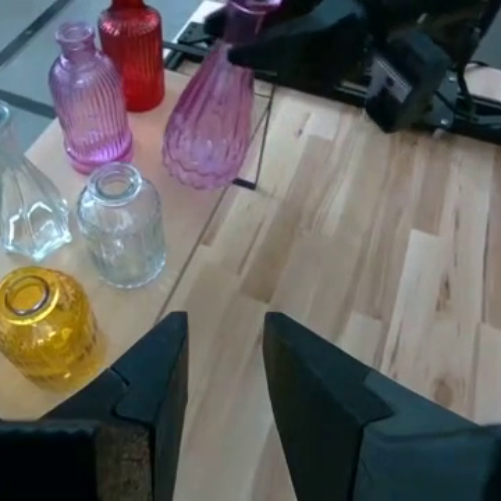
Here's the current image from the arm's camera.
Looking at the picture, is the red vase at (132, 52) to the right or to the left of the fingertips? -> left
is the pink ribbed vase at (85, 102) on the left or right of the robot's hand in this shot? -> left
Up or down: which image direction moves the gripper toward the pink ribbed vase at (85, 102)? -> up
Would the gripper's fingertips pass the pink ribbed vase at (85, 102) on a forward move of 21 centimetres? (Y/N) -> N
